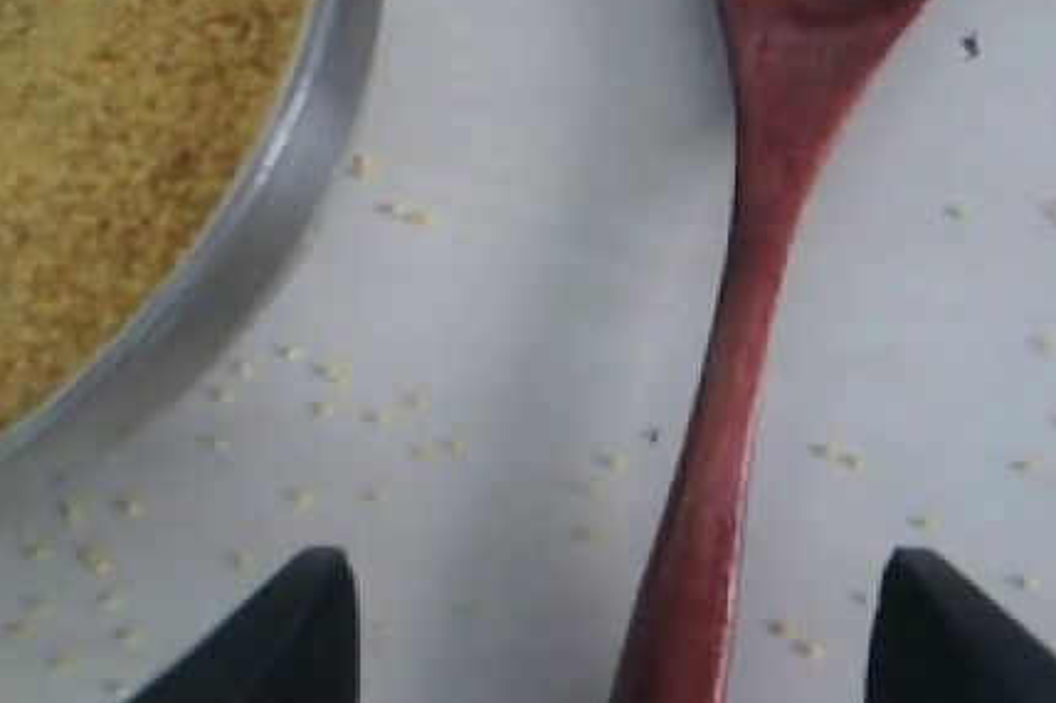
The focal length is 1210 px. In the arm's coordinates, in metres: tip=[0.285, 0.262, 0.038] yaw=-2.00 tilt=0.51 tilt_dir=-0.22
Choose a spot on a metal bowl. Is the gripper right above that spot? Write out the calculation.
Metal bowl: pixel (230, 270)
Where the gripper would land: (645, 598)
Offset right in the picture ≈ -0.035 m
Offset up in the picture ≈ 0.033 m
Picture right, in the arm's axes = (cos(yaw), sin(yaw)) = (cos(-2.00), sin(-2.00)) = (-0.416, -0.909)
Picture up, in the arm's axes = (-sin(yaw), cos(yaw)) = (0.909, -0.416)
Move = offset right × picture right + offset up × picture up = -0.035 × (-0.416, -0.909) + 0.033 × (0.909, -0.416) = (0.045, 0.018) m
Target = tip + move = (0.285, 0.262) + (0.045, 0.018) = (0.330, 0.280) m
Length of the move = √(0.045² + 0.018²) = 0.048 m
Lined up (within 0.02 m)? 0.048 ≥ 0.02, so no
